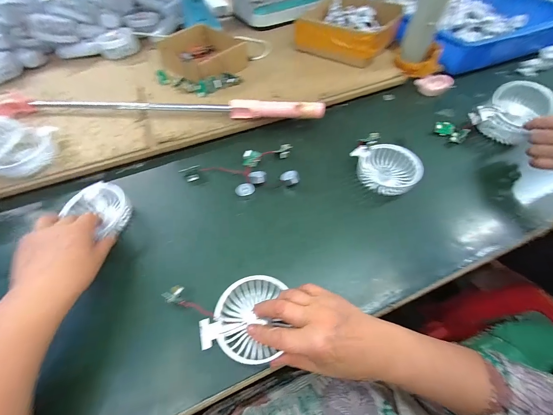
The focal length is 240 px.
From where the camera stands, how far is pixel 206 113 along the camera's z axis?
1.580 feet

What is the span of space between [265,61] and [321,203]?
0.388 m

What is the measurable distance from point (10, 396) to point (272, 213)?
1.057 feet

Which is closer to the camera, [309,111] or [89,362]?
[89,362]

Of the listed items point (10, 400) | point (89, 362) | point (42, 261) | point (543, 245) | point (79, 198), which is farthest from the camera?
point (543, 245)

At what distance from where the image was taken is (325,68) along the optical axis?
54.4 cm

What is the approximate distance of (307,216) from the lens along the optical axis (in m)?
0.392

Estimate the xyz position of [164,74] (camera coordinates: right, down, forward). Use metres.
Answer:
(-0.239, -0.284, 0.518)

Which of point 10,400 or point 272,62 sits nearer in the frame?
point 10,400

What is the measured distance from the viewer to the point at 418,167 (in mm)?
380

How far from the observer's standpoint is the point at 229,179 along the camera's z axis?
16.25 inches

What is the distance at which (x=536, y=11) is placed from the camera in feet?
1.834

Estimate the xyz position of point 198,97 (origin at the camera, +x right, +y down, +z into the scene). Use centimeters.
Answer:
(-16.1, -22.8, 50.3)

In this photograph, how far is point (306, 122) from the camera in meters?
0.487

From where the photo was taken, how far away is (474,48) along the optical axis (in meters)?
0.491

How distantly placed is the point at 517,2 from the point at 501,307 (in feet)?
2.566

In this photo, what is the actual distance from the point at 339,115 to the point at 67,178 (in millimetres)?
504

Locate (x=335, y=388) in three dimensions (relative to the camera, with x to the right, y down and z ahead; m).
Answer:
(0.082, 0.251, 0.336)

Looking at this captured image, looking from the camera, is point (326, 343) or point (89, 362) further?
point (89, 362)

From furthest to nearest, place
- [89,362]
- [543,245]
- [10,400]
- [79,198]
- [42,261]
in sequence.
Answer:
[543,245] > [79,198] > [89,362] > [42,261] > [10,400]

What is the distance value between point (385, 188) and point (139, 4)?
2.581 feet

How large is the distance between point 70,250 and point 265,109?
1.141 feet

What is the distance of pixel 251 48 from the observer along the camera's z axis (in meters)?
0.577
